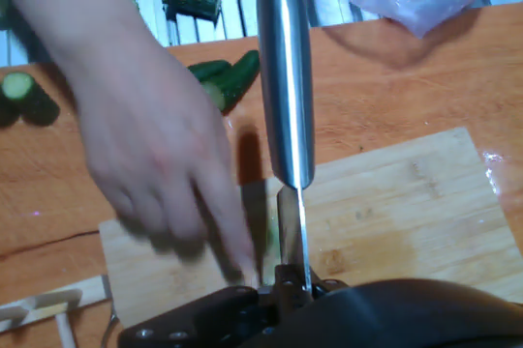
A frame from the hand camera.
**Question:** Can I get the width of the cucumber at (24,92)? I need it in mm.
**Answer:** 26 mm, roughly.

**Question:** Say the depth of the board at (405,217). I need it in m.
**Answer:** Somewhere near 0.36 m.

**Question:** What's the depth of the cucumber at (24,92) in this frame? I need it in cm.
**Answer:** Approximately 36 cm.

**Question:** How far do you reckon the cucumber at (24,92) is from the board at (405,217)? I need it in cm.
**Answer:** Looks like 33 cm.

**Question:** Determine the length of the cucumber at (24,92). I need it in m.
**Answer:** I'd guess 0.06 m.

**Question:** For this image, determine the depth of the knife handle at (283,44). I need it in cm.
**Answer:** It's roughly 17 cm from the lens.

